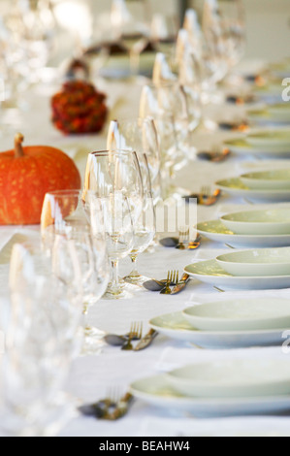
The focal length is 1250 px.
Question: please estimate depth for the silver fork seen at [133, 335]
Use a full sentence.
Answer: The distance between the camera and the silver fork seen at [133, 335] comes out to 5.6 feet.

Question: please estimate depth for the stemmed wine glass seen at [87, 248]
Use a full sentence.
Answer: The distance between the camera and the stemmed wine glass seen at [87, 248] comes out to 5.3 feet.

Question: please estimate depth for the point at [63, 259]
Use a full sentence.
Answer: The distance between the camera and the point at [63, 259] comes out to 5.3 feet.

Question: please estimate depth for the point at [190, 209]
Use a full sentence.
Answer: The distance between the camera and the point at [190, 209] comes out to 8.0 feet.

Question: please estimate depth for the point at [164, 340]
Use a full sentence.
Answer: The distance between the camera and the point at [164, 340] comes out to 5.5 feet.

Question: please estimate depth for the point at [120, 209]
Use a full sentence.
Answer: The distance between the camera and the point at [120, 209] comes out to 6.1 feet.

